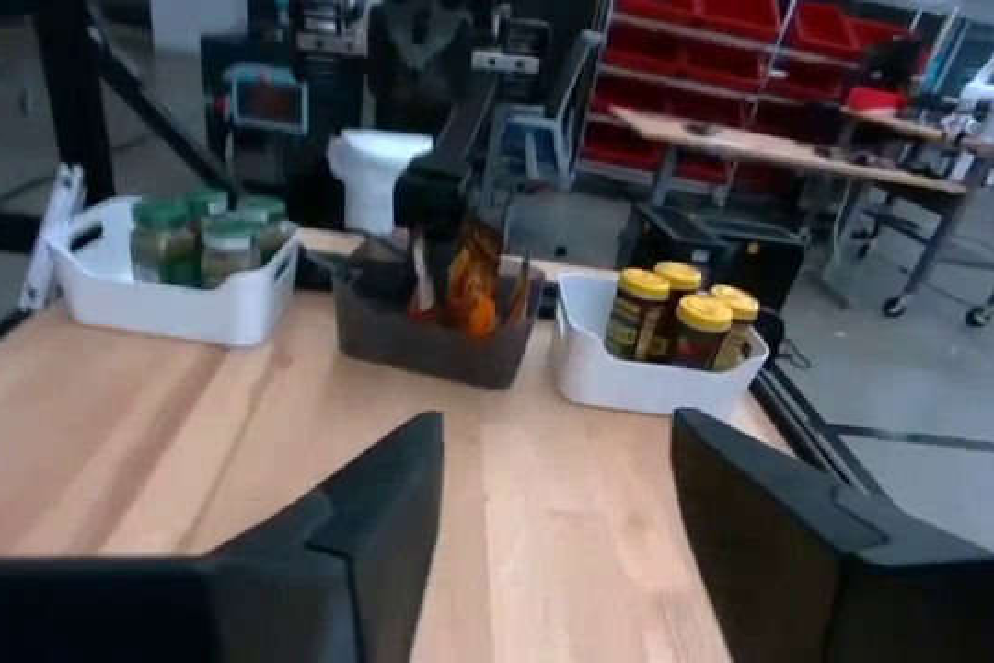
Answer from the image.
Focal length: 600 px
Question: Tell me the gap between the fingertips and the dark grey tray near [440, 345]. I need it in inches. Roughly is fine.
Answer: 18 in in a straight line.

